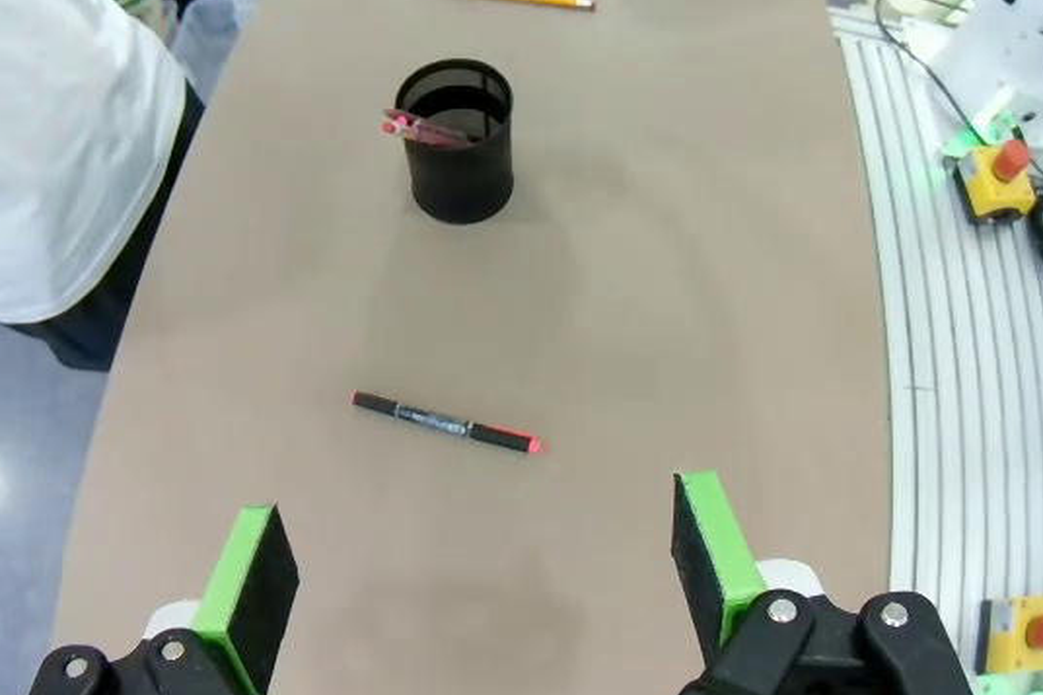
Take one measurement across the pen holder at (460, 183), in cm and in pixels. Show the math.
Actual size ~ 12.3 cm
Edges: (452, 61), (456, 222)
Size in the image = sqrt((456 - 452)**2 + (222 - 61)**2) = 161 px
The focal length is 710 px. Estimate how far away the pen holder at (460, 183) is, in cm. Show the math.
Distance = focal length * actual size / size in the image = 710 * 12.3 / 161 = 54.2 cm
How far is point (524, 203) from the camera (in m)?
0.555
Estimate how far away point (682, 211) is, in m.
0.546
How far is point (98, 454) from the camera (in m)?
0.491
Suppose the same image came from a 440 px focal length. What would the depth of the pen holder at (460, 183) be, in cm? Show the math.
Distance = focal length * actual size / size in the image = 440 * 12.3 / 161 = 33.6 cm
